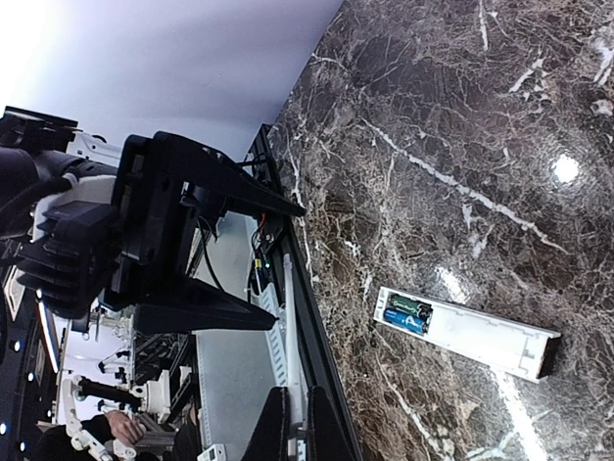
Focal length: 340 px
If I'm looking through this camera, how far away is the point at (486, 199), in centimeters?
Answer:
22.5
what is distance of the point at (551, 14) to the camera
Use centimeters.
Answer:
17.9
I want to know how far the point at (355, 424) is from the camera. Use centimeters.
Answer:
28.4
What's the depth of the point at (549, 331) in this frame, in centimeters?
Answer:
15.6
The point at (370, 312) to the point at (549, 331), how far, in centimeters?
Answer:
17.4
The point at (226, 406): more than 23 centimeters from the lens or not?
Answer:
Yes
